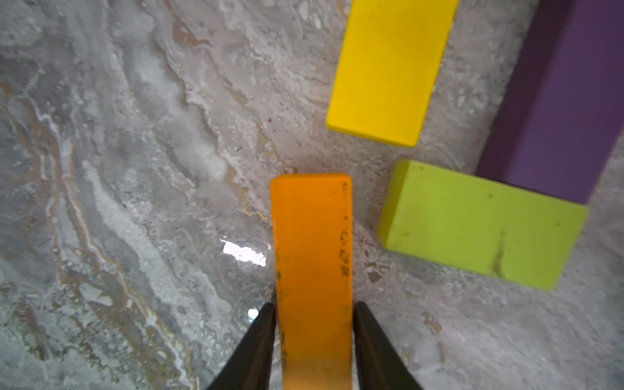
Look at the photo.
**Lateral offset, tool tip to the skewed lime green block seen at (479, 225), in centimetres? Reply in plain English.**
For the skewed lime green block seen at (479, 225): 5.5 cm to the right.

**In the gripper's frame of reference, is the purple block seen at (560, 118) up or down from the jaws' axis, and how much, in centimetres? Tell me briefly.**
It's 7.7 cm up in the gripper's frame.

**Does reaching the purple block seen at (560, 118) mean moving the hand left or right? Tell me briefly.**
Right.

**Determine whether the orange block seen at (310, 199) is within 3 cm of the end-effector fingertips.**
no

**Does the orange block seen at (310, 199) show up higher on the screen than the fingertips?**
Yes.

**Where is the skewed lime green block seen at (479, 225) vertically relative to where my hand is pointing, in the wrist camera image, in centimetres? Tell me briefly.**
You need 4.6 cm up.

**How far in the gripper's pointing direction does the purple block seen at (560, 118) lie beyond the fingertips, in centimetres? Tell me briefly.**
0.7 cm from the fingertips.

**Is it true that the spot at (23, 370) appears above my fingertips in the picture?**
No.

